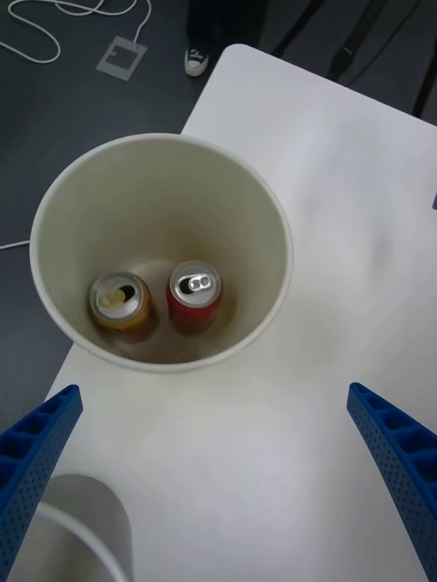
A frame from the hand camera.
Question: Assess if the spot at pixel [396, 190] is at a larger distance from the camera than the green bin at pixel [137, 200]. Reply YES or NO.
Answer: YES

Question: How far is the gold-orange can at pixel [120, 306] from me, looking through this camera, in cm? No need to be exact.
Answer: 37

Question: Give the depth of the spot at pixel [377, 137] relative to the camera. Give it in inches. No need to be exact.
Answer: 27

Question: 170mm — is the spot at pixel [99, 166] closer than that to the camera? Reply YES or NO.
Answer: NO

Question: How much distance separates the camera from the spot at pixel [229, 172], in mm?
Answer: 341

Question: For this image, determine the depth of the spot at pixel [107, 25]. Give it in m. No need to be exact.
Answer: 1.72

